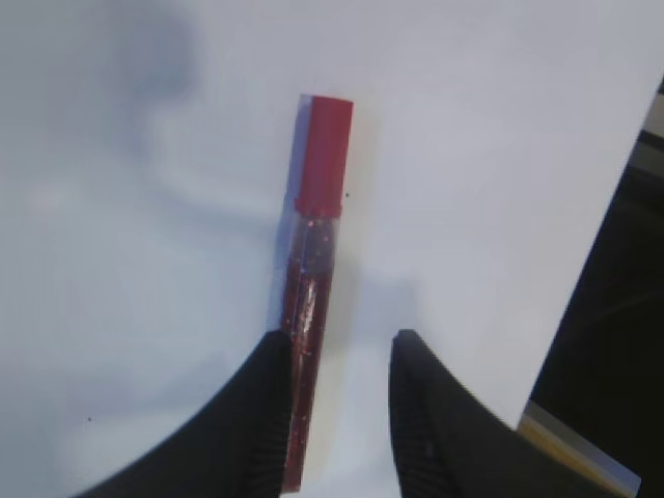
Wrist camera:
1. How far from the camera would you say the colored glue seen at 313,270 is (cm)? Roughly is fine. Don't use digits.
fifteen centimetres
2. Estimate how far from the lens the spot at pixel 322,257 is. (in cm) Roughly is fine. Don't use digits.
fifteen centimetres
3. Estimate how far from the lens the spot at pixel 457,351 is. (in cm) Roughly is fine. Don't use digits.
seventeen centimetres
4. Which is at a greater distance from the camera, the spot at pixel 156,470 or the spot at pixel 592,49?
the spot at pixel 592,49
